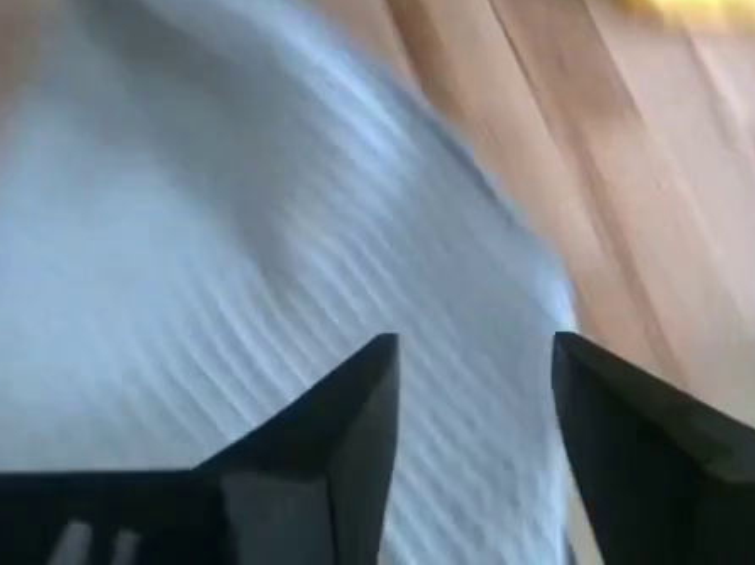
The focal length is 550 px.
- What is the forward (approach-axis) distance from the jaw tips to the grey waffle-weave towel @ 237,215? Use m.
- The grey waffle-weave towel @ 237,215: 0.078 meters.
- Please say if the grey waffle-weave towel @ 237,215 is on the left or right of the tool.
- From what I can see, left.
